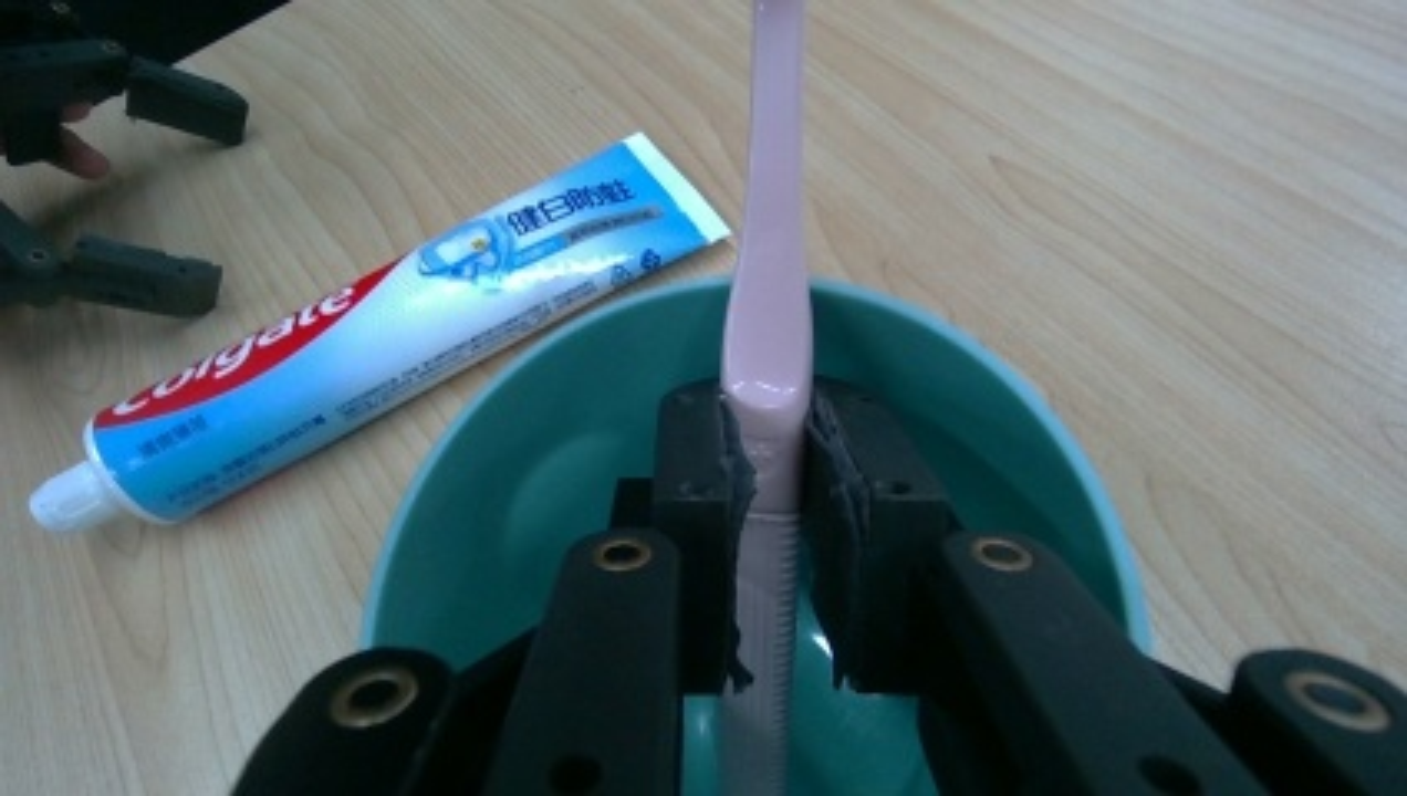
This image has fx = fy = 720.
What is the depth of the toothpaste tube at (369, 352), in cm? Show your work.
True size ≈ 3.7 cm
Endpoints: (338, 292), (396, 404)
Size in the image = sqrt((396 - 338)^2 + (404 - 292)^2) = 126 px
Distance from the camera = focal length * true size / size in the image = 720 * 3.7 / 126 = 21.1 cm
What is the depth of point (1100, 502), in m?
0.073
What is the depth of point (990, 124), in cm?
24.1
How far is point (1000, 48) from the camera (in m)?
0.259
